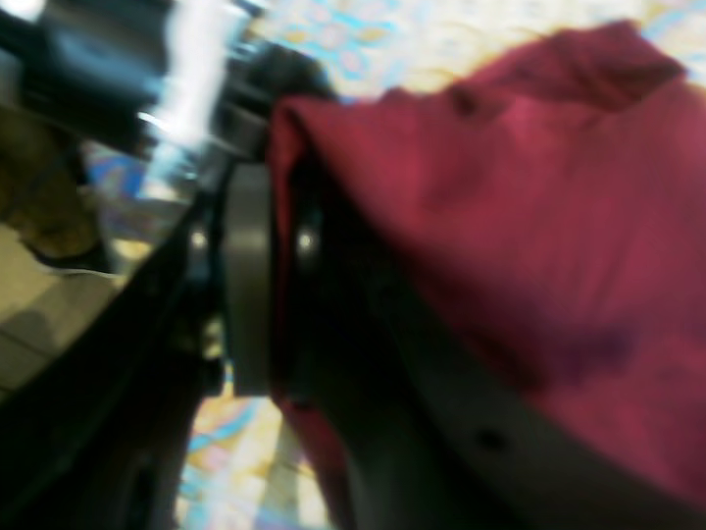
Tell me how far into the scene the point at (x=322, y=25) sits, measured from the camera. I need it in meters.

Approx. 0.281 meters.

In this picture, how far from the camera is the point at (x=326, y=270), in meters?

Approx. 0.091 meters.

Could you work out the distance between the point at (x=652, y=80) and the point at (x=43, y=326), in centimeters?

Approx. 109.1 centimeters.

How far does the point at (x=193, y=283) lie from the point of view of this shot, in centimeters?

Approx. 8.6 centimeters.

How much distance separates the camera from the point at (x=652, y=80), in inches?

Approx. 9.1 inches.

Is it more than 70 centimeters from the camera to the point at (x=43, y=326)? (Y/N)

Y.

